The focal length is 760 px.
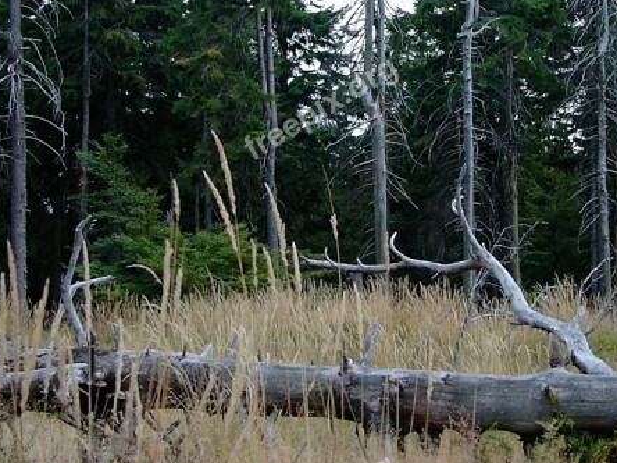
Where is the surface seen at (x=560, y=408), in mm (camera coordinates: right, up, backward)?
(1425, -991, -4309)

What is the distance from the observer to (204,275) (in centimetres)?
1358

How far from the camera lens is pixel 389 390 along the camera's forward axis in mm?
4266

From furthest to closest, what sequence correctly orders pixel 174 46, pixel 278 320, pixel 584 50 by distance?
1. pixel 174 46
2. pixel 584 50
3. pixel 278 320

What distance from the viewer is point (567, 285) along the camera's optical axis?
36.6 feet

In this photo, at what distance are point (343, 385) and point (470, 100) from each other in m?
13.8

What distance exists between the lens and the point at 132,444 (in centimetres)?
391

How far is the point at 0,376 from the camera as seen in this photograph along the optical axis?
228cm

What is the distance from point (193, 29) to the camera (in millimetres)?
22725

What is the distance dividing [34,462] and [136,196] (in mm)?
15401

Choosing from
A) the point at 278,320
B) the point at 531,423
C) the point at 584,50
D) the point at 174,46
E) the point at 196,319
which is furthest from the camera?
the point at 174,46

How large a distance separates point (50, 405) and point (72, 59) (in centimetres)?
2380

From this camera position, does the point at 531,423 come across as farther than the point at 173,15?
No

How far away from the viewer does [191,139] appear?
28.0m

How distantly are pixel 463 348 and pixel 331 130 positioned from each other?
16121 millimetres

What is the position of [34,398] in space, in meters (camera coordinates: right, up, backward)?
(-1.52, -0.92, -4.46)

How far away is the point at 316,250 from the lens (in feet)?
81.5

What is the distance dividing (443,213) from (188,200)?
10.9 meters

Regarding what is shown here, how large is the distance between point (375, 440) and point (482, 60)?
1770 cm

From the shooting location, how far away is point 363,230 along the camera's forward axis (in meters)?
22.5

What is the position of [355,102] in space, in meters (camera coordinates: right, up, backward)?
(1.12, 3.10, -17.99)

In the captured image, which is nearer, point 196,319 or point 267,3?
point 196,319

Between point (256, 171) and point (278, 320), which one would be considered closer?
point (278, 320)
